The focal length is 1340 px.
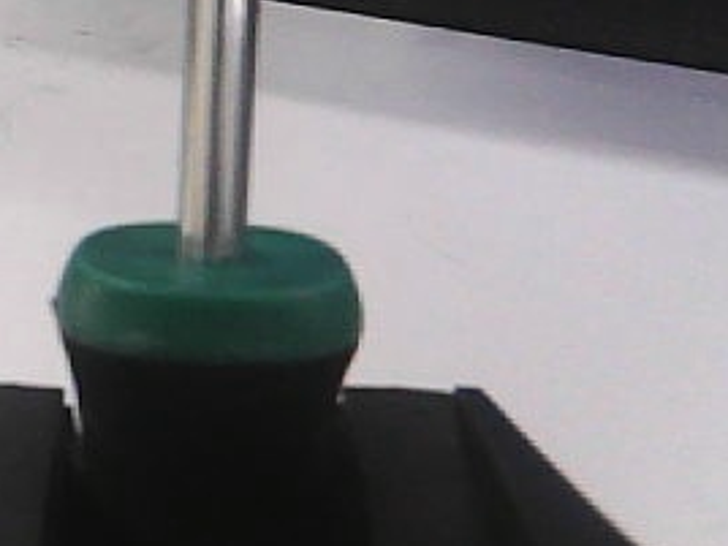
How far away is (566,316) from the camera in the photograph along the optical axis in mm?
551

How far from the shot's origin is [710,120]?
615 mm

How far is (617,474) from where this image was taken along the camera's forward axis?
0.512 metres

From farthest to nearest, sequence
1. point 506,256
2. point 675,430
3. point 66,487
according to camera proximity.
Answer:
point 506,256 → point 675,430 → point 66,487

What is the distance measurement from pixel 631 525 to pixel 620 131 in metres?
0.187

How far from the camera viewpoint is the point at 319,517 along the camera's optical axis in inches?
4.17

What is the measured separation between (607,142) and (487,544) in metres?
0.521

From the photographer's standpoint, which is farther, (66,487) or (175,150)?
(175,150)

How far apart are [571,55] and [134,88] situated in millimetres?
205

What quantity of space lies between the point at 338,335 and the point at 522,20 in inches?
21.70

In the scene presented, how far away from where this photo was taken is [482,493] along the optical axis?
0.344 ft

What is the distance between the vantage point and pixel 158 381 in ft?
0.334

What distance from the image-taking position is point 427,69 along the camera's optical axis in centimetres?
62.8

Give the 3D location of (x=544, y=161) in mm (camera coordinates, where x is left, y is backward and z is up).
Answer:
(-78, -598, 49)

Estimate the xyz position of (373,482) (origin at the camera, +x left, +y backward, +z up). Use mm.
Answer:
(-1, -105, -16)

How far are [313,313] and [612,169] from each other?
50.7 cm

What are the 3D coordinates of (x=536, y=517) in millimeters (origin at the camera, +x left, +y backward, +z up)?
(-11, -96, -16)

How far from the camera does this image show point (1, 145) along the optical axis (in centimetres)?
59.2

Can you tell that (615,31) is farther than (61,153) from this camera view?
Yes

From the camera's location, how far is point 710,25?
629mm

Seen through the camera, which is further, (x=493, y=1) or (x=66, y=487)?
(x=493, y=1)

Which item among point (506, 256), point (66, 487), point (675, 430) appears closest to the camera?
point (66, 487)
